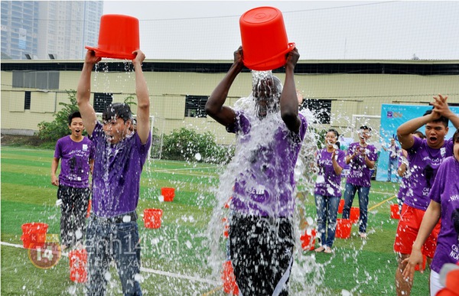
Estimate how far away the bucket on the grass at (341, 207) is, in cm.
1134.4
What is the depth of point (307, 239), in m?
7.008
